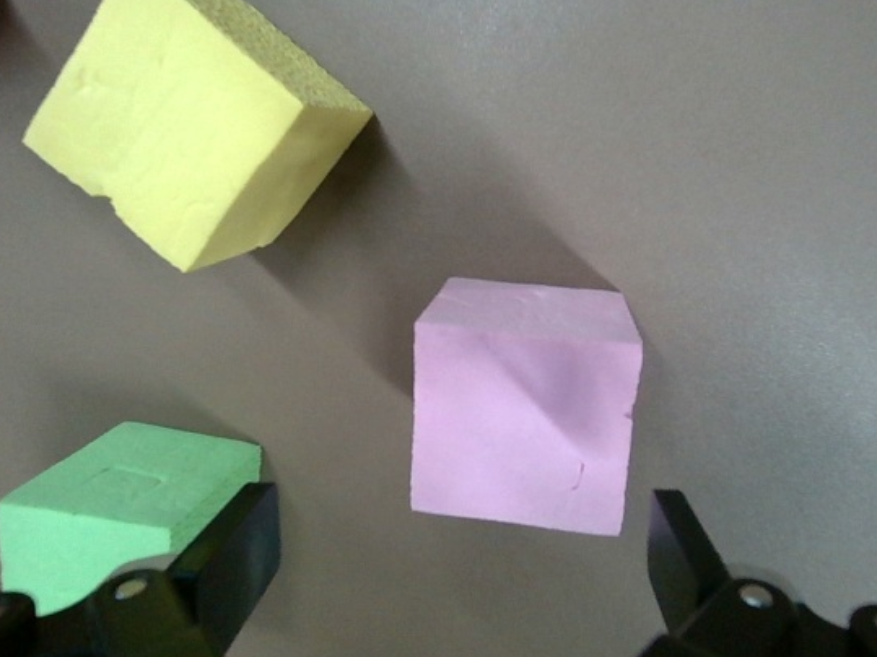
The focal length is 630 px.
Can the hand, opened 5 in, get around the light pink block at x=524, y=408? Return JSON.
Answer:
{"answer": true}
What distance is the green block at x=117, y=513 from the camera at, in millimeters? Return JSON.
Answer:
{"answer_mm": 206}
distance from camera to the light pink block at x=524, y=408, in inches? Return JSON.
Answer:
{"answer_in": 7.0}
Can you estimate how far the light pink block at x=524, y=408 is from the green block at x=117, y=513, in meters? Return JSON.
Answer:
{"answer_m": 0.142}
